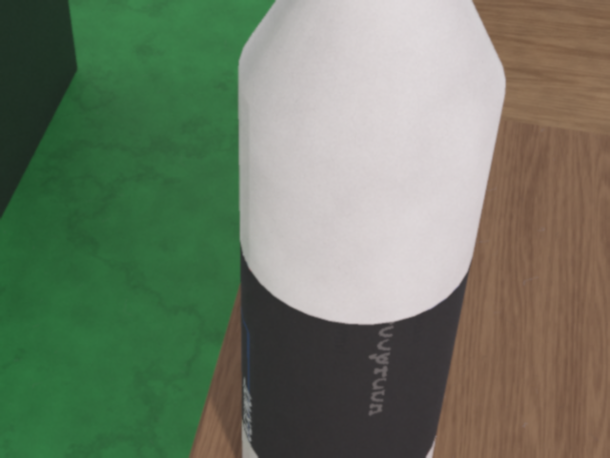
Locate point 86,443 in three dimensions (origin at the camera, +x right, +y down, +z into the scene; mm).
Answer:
(-299, 292, 1587)

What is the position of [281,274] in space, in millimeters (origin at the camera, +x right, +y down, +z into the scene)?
(-8, 16, 405)

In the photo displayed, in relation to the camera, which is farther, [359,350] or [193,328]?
[193,328]

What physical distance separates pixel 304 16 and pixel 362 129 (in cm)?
3.8

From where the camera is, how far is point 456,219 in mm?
388

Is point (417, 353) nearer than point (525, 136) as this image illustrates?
Yes

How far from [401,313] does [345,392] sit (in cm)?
4.7

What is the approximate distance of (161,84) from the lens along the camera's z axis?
2125mm

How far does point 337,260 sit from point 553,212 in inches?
12.40

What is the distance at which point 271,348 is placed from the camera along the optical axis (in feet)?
1.443

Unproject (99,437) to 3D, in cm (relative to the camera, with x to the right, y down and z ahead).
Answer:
(-28.2, 28.5, 159.4)

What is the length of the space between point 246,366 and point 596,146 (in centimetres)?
33.1

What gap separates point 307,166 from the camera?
1.188 feet

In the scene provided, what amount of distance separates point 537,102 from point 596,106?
0.071m

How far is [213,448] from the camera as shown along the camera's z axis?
1.814ft

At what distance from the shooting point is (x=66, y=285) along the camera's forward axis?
1782mm

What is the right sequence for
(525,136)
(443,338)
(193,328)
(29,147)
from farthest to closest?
(29,147) → (193,328) → (525,136) → (443,338)

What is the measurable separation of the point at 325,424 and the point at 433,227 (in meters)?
0.111

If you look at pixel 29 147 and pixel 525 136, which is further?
pixel 29 147

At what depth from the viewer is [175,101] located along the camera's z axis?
6.867ft

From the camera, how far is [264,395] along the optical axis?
46.6 centimetres

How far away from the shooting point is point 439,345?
1.447 ft

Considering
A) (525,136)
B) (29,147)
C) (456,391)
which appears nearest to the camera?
(456,391)
